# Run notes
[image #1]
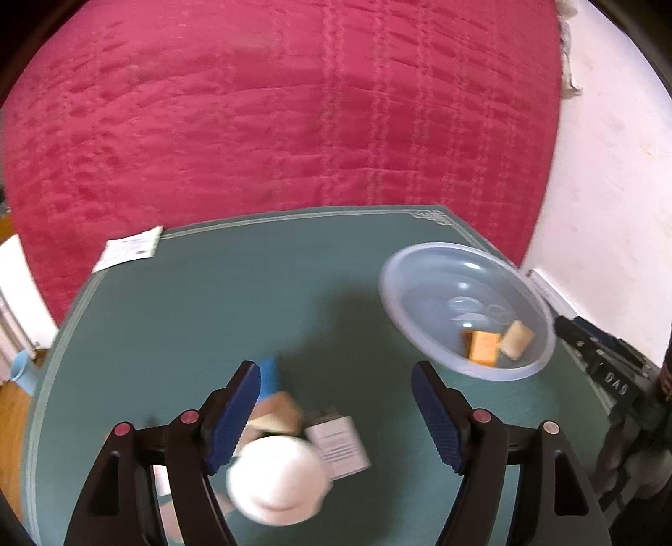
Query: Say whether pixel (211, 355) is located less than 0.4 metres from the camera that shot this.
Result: Yes
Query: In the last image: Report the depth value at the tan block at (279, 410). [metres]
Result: Around 0.167 metres
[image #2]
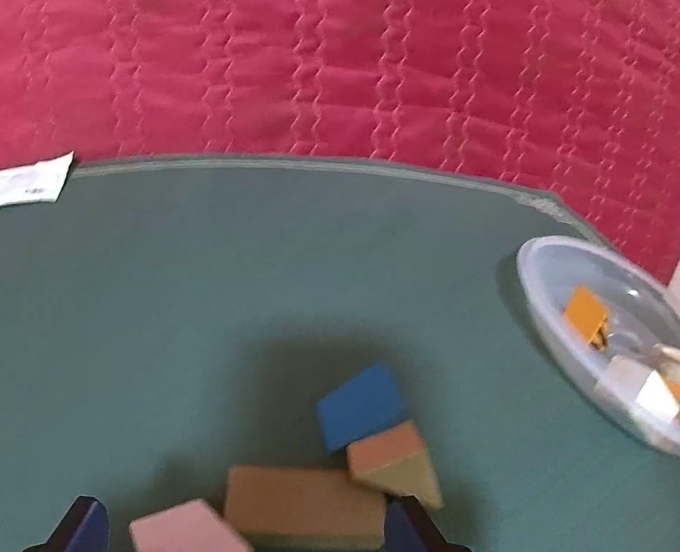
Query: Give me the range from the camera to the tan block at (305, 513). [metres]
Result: Around 0.136 metres
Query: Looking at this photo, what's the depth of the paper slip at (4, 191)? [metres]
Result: Around 0.348 metres
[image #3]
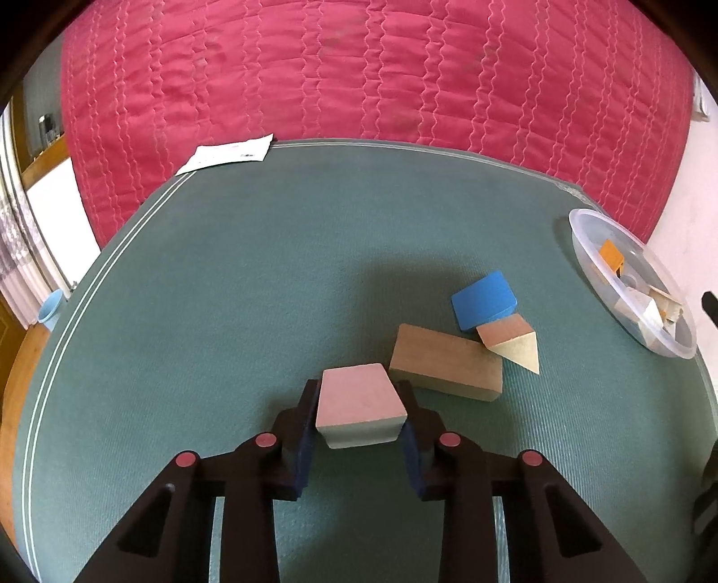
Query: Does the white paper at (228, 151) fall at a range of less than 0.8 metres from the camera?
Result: Yes
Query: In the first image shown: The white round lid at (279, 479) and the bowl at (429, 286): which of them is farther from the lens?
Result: The bowl
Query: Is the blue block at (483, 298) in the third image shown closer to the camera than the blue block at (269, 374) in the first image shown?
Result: Yes
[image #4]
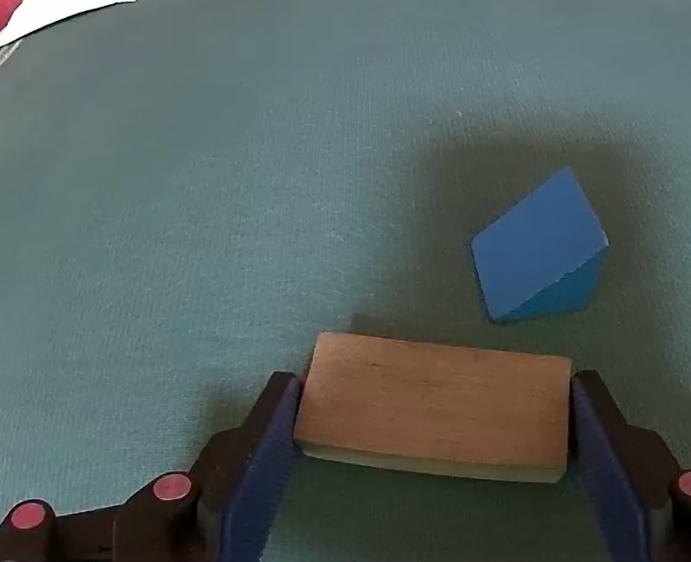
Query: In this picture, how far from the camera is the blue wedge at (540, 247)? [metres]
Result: Around 0.130 metres
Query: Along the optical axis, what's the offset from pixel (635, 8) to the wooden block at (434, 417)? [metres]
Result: Around -0.124 metres
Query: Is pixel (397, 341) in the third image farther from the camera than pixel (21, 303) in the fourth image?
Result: No
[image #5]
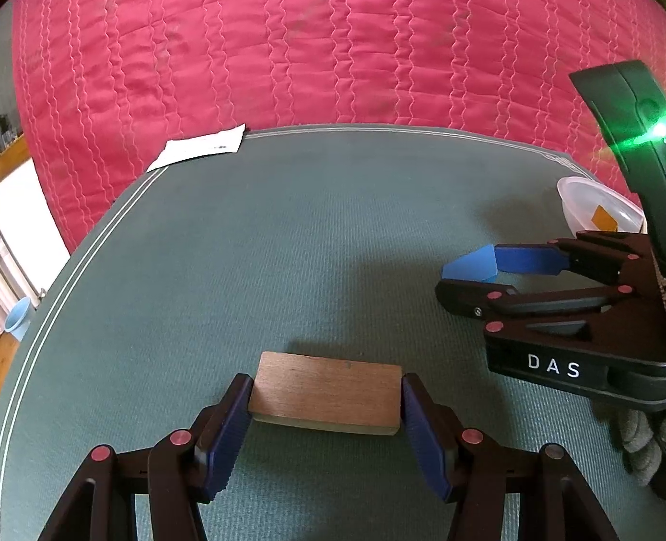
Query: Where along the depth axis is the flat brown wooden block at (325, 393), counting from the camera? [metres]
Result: Around 0.105 metres
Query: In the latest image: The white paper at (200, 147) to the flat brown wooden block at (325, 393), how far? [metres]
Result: Around 0.421 metres
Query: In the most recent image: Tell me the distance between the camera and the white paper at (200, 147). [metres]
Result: Around 0.391 metres
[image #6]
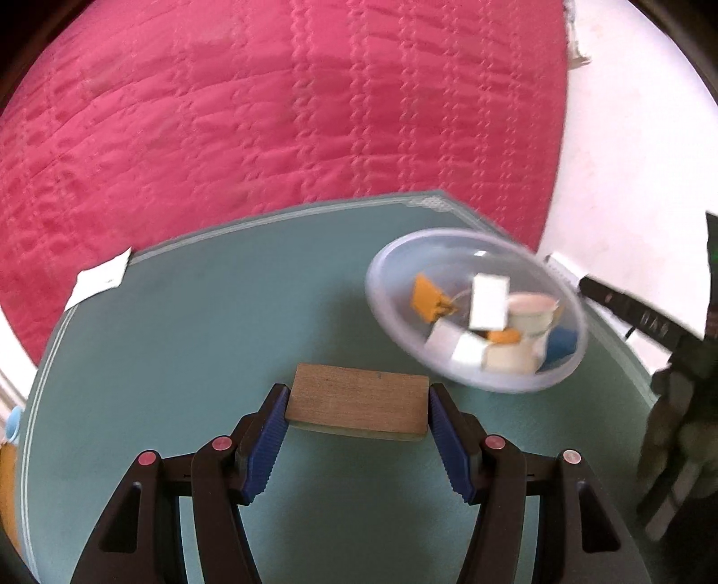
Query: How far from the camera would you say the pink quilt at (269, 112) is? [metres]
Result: Around 0.347 metres
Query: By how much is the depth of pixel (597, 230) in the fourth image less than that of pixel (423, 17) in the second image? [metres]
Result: 0.346 metres
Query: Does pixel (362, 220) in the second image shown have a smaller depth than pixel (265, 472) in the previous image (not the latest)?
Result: No
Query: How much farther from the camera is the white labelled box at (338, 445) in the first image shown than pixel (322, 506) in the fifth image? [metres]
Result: 0.070 metres
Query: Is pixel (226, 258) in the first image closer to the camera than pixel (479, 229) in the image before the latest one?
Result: No
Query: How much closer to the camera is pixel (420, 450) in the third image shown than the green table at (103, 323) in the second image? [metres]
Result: 0.145 metres
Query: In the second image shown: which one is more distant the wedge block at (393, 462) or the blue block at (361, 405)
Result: The blue block
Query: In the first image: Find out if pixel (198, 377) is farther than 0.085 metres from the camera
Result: Yes
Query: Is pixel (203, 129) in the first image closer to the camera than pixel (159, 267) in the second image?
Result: No
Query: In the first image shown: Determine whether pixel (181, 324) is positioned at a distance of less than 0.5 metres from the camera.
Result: Yes
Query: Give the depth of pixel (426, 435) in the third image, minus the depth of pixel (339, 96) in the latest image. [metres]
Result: -0.286 metres
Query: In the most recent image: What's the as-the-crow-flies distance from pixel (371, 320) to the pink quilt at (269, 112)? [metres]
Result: Around 0.383 metres
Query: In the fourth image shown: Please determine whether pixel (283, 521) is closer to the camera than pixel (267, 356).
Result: Yes
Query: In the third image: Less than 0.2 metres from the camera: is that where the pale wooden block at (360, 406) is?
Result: Yes
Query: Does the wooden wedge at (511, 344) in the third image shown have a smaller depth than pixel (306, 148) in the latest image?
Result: Yes
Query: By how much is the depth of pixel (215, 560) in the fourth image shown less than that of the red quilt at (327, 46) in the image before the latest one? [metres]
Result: 0.299 metres
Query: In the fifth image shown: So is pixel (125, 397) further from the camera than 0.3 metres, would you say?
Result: No
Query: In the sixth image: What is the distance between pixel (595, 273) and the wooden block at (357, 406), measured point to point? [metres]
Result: Around 0.939 metres
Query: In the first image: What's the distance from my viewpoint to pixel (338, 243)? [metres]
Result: Around 0.403 metres
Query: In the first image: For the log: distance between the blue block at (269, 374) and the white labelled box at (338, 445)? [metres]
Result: Around 0.081 metres
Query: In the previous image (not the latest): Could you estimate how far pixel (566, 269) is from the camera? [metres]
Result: Around 0.136 metres
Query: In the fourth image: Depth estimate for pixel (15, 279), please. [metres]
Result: Around 0.178 metres
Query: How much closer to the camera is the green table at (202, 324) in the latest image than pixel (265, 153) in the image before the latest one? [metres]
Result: 0.103 metres
